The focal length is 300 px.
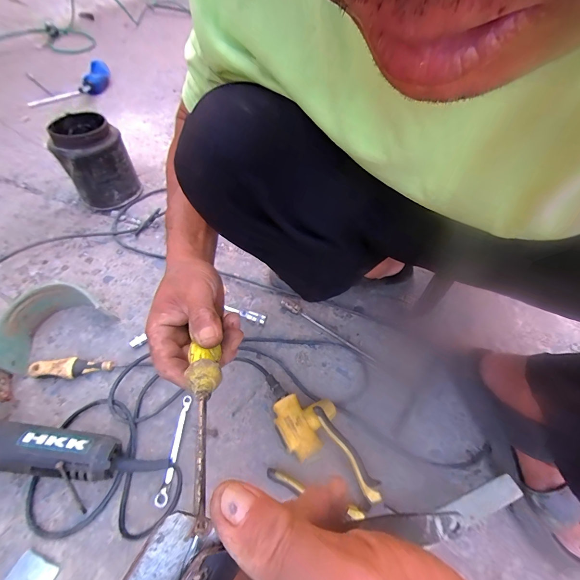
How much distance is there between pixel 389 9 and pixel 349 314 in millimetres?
520

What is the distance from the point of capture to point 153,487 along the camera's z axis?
400 millimetres

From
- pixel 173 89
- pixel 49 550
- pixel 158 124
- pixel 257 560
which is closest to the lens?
pixel 257 560

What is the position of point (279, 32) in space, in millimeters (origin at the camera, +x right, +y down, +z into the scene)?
(-8, -179, 207)

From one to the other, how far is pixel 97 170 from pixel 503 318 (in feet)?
2.97

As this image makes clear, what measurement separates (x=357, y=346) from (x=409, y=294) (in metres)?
0.17

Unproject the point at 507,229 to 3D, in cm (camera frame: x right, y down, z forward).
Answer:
(17.2, -4.8, 23.5)

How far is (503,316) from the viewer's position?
59.1 cm

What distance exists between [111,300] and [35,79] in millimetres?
1507

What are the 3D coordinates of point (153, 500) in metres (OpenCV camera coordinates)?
(-0.179, 0.275, 0.389)

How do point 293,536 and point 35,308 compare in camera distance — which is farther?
point 35,308

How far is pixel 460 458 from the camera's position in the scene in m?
0.44

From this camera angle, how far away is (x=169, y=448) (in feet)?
1.41

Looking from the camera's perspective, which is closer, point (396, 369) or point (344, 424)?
point (344, 424)

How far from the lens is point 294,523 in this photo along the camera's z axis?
0.384 ft

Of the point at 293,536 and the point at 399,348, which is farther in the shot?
the point at 399,348

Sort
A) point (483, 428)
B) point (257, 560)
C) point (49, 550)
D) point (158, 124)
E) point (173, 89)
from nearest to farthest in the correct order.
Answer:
point (257, 560)
point (49, 550)
point (483, 428)
point (158, 124)
point (173, 89)

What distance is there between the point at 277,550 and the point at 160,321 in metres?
0.20

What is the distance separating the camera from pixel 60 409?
1.505 feet

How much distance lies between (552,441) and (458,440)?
11.5 centimetres

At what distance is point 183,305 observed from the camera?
260 millimetres

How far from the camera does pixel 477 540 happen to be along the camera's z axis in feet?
1.26

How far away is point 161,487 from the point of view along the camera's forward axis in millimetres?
400
